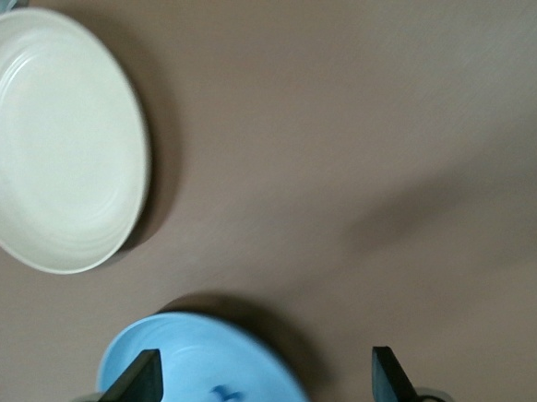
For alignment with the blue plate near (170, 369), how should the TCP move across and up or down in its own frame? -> 0.092 metres to the left, 0.083 metres down.
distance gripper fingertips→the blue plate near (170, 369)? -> ~0.183 metres.
